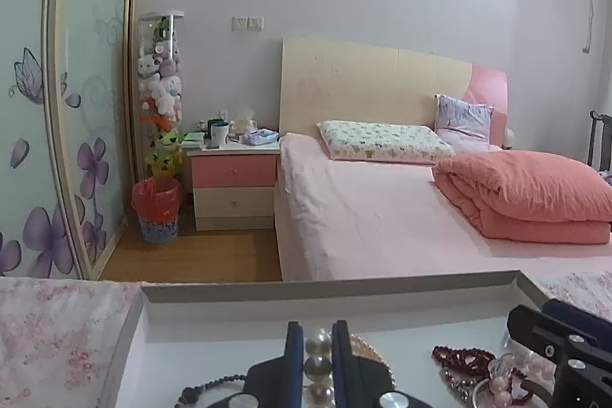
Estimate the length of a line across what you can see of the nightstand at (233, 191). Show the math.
True size ≈ 44.9 cm
Edges: (232, 142), (235, 229)
Size in pixels = √((235 − 232)² + (229 − 142)²) = 87 px
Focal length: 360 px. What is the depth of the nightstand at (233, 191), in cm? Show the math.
Depth = focal length × true size ÷ size in pixels = 360 × 44.9 ÷ 87 = 185.8 cm
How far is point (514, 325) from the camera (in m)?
0.156
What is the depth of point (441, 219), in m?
1.192
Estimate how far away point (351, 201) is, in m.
1.262
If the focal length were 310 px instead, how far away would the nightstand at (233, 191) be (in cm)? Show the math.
Depth = focal length × true size ÷ size in pixels = 310 × 44.9 ÷ 87 = 160.0 cm
